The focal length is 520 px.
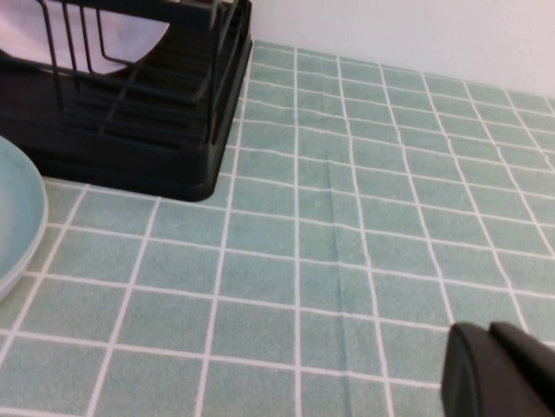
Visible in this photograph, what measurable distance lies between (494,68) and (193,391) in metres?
0.51

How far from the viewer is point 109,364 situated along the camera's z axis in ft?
0.86

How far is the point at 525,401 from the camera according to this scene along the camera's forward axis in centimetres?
8.1

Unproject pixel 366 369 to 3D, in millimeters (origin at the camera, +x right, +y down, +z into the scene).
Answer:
(53, 86, 290)

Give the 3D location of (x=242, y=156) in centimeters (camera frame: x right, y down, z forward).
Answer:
(-2.2, -4.6, 41.8)

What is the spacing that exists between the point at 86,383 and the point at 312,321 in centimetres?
12.7

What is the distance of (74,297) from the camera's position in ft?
0.95

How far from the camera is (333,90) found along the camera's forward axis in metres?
0.53

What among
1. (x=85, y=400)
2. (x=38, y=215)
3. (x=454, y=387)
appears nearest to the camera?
(x=454, y=387)

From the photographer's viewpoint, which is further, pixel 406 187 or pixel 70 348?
pixel 406 187

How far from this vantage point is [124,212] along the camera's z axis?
0.34 metres

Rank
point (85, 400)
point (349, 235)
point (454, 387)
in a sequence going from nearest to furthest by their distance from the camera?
point (454, 387) < point (85, 400) < point (349, 235)

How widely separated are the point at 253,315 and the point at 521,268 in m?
0.21

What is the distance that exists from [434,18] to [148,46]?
0.32 metres

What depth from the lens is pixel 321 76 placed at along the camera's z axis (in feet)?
1.80

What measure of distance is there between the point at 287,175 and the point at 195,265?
0.12 m

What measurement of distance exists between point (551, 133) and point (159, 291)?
454mm

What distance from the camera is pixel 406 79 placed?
58.3cm

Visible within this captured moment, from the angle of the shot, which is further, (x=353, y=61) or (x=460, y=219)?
(x=353, y=61)

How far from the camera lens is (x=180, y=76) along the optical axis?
0.46 metres

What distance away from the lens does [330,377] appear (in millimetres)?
282

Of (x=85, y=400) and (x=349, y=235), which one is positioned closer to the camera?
(x=85, y=400)

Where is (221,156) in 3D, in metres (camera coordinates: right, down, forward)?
(-0.038, -0.045, 0.405)
